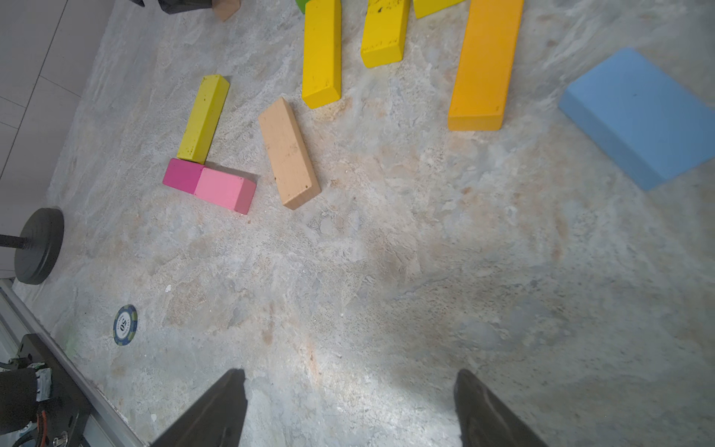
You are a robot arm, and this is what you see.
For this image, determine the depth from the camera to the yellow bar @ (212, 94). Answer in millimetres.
264 mm.
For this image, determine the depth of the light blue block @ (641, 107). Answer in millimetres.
115 mm.
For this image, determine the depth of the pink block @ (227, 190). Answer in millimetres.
226 mm.
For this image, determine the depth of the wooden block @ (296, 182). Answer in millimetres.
195 mm.
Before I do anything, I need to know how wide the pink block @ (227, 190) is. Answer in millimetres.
28 mm.
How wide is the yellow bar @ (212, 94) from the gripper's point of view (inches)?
1.2 in.
